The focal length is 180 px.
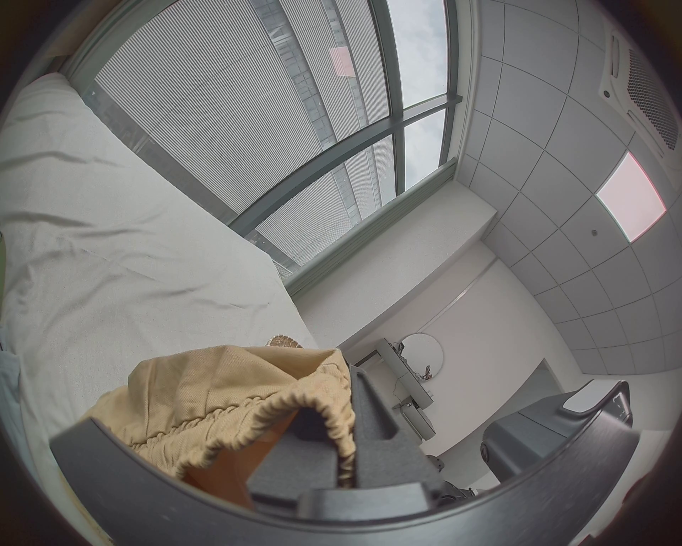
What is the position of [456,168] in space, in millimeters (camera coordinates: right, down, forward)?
(1568, -1411, 2019)

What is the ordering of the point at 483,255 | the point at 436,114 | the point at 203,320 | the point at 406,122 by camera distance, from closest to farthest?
the point at 203,320 → the point at 406,122 → the point at 436,114 → the point at 483,255

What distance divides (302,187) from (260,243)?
0.58 metres

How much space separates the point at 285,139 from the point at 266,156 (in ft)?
0.56

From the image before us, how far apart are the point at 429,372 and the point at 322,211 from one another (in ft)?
7.87

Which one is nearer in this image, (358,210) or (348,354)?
(358,210)

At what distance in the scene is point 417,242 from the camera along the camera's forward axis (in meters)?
2.04

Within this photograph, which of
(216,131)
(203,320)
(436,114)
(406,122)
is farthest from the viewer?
(436,114)

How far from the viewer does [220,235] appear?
3.034ft

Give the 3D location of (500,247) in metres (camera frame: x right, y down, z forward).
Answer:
(2.454, -0.399, 2.241)

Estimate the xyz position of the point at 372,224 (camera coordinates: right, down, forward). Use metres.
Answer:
(0.352, -0.533, 1.936)

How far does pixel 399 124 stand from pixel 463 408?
10.941 ft

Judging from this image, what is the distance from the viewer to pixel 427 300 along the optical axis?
2482mm

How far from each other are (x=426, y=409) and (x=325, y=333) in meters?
1.77

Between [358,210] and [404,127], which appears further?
[358,210]

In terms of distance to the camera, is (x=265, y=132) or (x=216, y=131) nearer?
(x=216, y=131)

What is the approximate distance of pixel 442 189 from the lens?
217.5 cm

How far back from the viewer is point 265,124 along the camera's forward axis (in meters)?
0.88

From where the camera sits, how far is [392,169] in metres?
1.72

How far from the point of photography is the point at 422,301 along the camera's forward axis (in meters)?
2.49

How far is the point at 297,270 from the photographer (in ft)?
6.24

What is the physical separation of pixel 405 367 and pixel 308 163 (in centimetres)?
231.7

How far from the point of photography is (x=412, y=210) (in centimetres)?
217.7
